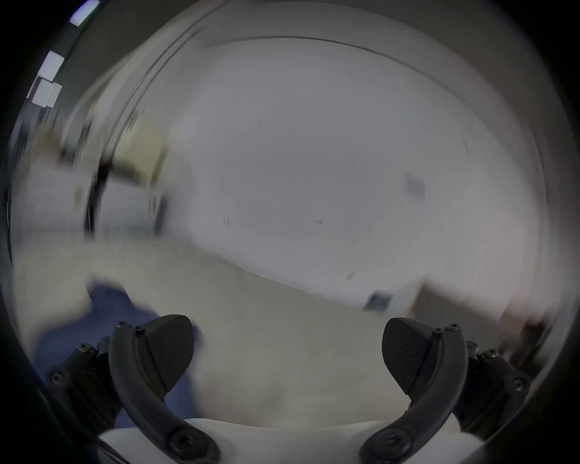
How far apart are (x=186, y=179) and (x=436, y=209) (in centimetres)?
214.3

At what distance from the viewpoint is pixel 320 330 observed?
609mm

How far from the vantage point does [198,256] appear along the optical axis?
1.024m

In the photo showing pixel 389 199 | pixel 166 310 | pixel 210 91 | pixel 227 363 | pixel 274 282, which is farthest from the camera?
pixel 210 91

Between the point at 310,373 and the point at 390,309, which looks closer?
the point at 310,373

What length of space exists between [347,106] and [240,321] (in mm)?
1623

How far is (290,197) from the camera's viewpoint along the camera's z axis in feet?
3.907

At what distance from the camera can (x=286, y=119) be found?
118.5 cm

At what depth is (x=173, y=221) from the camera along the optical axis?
4.197 ft

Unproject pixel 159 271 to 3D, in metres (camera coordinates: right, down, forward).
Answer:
(-0.580, 0.171, 0.606)

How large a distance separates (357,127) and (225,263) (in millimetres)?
1418

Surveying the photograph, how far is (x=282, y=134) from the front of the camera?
1191 mm

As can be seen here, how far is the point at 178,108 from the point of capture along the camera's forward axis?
1.290m

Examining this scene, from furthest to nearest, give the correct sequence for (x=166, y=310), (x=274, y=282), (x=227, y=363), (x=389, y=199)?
(x=389, y=199)
(x=274, y=282)
(x=166, y=310)
(x=227, y=363)

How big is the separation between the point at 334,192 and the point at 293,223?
0.364 metres

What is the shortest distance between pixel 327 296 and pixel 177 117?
2.201 metres

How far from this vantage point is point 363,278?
1.151 metres

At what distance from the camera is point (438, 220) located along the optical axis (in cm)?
109.2

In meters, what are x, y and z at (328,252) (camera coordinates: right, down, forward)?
(0.265, 0.134, 1.171)

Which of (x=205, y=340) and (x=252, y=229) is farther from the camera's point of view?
(x=252, y=229)

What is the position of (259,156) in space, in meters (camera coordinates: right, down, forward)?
(-0.237, -0.575, 1.209)

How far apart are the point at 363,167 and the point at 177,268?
134.7 centimetres

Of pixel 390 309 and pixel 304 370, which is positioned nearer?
pixel 304 370
